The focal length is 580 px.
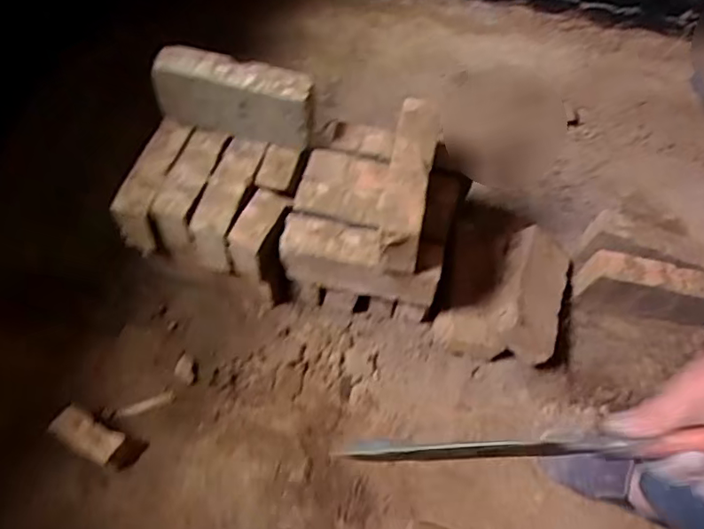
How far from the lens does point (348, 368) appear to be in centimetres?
102.1

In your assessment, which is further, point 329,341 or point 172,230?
point 329,341

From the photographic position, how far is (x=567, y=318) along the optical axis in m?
1.096

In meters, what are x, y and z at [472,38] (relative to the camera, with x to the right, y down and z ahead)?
(0.335, -0.630, 1.619)

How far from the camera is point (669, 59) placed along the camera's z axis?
1637mm

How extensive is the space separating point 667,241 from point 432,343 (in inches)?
19.48

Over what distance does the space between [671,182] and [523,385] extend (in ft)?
2.373

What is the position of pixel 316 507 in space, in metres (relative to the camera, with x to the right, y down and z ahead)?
(-0.054, 0.373, 0.891)

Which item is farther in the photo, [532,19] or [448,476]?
[532,19]

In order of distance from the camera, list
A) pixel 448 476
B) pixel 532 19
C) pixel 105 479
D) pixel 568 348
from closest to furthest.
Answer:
pixel 105 479
pixel 448 476
pixel 568 348
pixel 532 19

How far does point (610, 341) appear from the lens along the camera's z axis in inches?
43.32

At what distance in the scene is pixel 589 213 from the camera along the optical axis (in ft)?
4.191

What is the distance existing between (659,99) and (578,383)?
3.118ft

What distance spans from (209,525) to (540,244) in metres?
0.727

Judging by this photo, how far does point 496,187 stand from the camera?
4.586 feet

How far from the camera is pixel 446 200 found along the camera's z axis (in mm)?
934

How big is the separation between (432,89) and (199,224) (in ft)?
2.990

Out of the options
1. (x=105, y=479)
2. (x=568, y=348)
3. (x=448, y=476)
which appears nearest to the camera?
(x=105, y=479)

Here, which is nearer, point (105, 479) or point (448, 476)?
point (105, 479)

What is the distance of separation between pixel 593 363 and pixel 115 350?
0.854m

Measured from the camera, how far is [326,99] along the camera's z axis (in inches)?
56.81

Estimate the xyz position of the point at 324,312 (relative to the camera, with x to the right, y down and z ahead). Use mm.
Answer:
(-50, 89, 1067)

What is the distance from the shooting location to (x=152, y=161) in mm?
921
